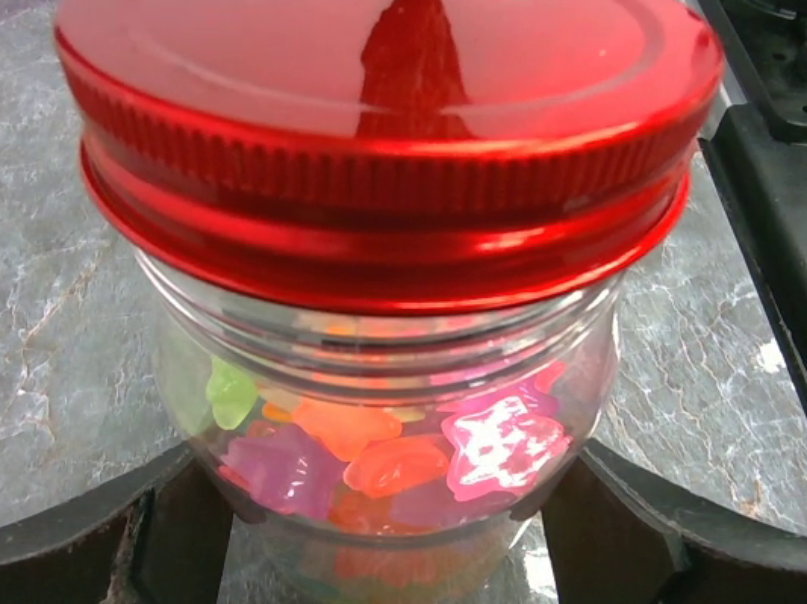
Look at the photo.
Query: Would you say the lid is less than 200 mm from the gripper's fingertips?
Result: Yes.
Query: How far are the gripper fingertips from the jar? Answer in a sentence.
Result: The Euclidean distance from the gripper fingertips to the jar is 108 mm.
